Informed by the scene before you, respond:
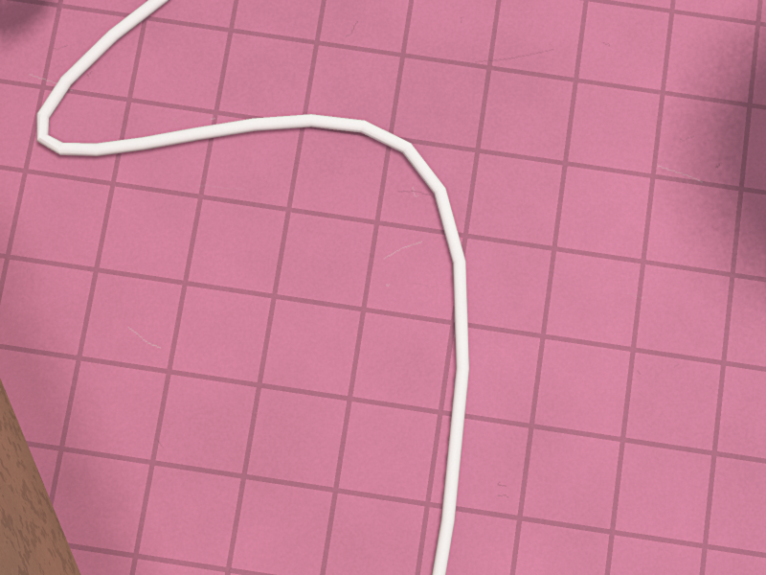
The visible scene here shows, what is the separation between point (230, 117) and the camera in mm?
343

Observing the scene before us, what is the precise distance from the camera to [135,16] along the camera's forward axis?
1.132 ft

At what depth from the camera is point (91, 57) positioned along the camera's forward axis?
34.3 centimetres

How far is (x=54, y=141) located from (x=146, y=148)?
0.072 feet

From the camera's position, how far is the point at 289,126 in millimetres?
340

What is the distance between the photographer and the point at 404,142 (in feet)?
1.11

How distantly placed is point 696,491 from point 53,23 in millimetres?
192

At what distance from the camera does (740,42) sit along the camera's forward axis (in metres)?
0.35

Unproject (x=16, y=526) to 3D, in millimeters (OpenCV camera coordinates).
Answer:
(-73, 48, 280)

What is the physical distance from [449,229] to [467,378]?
0.04 m

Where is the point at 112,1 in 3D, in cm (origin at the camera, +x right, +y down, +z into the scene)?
(-6.7, -7.1, 34.9)

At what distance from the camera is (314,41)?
34.7 centimetres

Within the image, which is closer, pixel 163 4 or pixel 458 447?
pixel 458 447

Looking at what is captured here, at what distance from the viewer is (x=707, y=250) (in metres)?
0.34

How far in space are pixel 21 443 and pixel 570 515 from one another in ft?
0.42

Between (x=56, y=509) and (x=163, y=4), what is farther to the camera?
(x=163, y=4)

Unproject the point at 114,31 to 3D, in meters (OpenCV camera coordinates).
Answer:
(-0.066, -0.063, 0.344)

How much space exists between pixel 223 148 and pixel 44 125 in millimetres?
43

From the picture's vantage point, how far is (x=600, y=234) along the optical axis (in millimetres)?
338

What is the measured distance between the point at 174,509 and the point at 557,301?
0.10 metres
